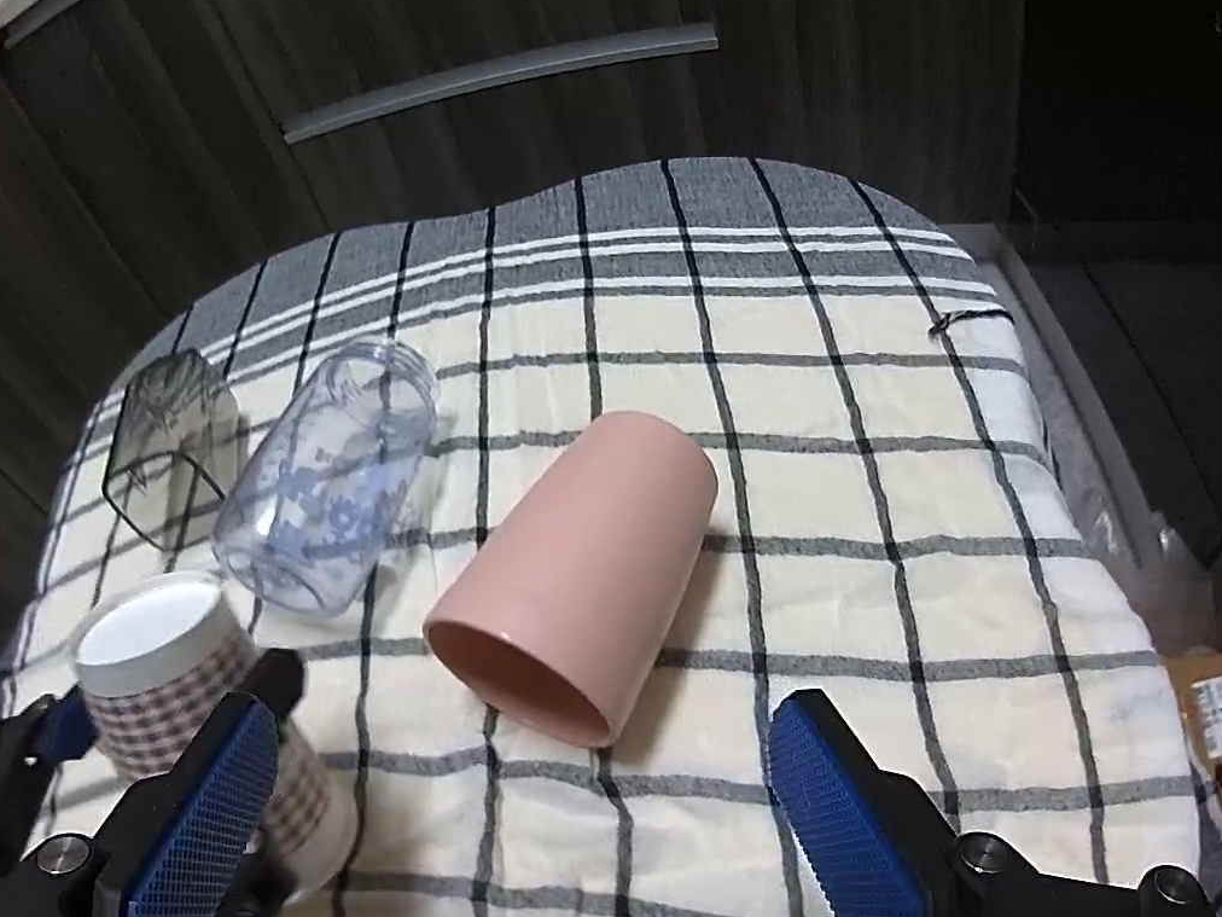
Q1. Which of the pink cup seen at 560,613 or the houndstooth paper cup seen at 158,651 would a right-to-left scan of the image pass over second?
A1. the houndstooth paper cup

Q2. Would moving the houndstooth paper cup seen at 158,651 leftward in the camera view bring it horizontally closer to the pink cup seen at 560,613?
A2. no

